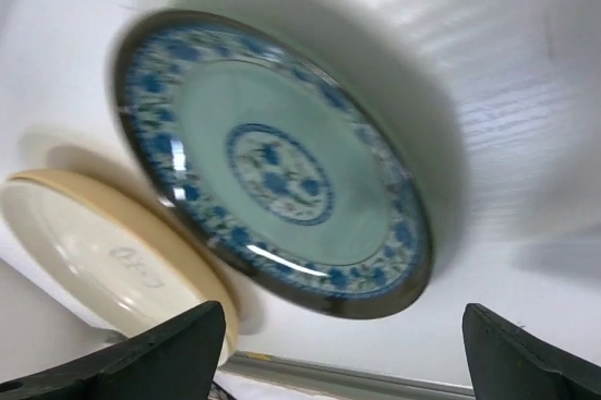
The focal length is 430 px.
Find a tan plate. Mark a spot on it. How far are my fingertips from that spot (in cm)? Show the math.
Where the fingertips would meet: pixel (341, 311), depth ~ 14.9 cm
Tan plate: pixel (103, 245), depth ~ 32.4 cm
Forward = object depth - fingertip depth = 32.4 - 14.9 = 17.5 cm
Right of the fingertips ~ -18.9 cm
Down from the fingertips ~ -2.7 cm
Straight-line distance = sqrt(forward**2 + right**2 + down**2) = sqrt(17.5**2 + (-18.9)**2 + (-2.7)**2) = 25.9 cm
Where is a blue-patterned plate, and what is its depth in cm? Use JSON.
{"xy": [273, 166], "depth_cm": 18.1}
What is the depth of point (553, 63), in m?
0.104
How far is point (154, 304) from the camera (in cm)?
36.9
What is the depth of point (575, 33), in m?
0.097
